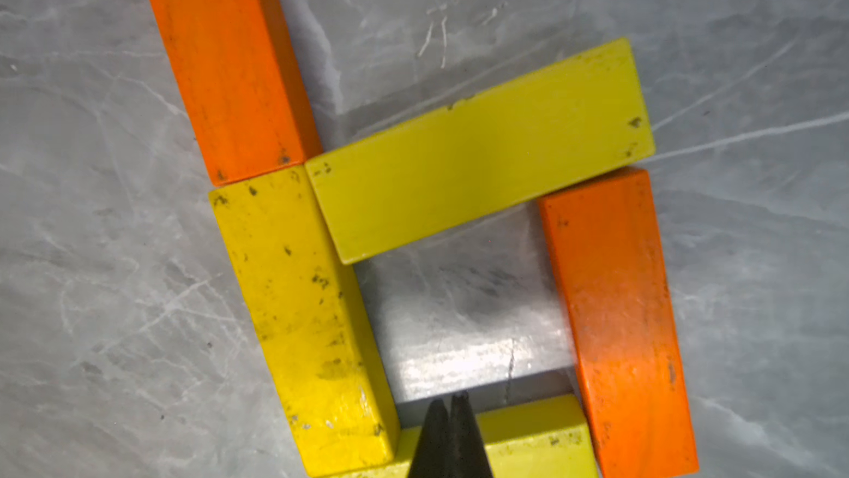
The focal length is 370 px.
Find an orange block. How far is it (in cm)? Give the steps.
Position in the image: (598, 218)
Edge pixels: (574, 339), (673, 317)
Apparent size = √((673 − 574)² + (339 − 317)²) = 101 px
Actual size ≈ 2.8 cm
Depth = focal length × actual size / apparent size = 370 × 2.8 / 101 = 10.3 cm
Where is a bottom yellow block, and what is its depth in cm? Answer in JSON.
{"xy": [536, 436], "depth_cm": 11.3}
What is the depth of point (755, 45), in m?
0.104
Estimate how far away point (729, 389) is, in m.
0.122
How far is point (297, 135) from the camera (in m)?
0.100
